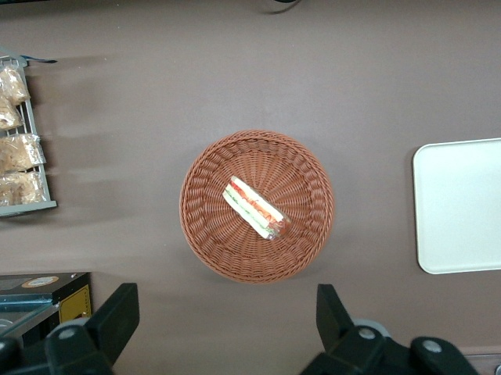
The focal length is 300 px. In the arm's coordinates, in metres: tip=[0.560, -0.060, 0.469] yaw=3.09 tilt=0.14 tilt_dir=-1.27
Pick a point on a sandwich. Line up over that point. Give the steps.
Sandwich: at (256, 208)
Where the gripper would land: (255, 215)
Error right in the image ~ 0.001 m
Error up in the image ~ 0.012 m
Image right, in the arm's axes = (cos(yaw), sin(yaw)) = (cos(3.09), sin(3.09)) = (-0.999, 0.052)
Image up, in the arm's axes = (-sin(yaw), cos(yaw)) = (-0.052, -0.999)
Move = error right * image right + error up * image up = 0.001 * (-0.999, 0.052) + 0.012 * (-0.052, -0.999) = (-0.002, -0.012) m
New position = tip + move = (0.560, -0.060) + (-0.002, -0.012) = (0.558, -0.072) m
Length of the move = sqrt((-0.002)**2 + (-0.012)**2) = 0.012 m
Lined up before the move (within 0.02 m)? 0.012 < 0.02, so yes
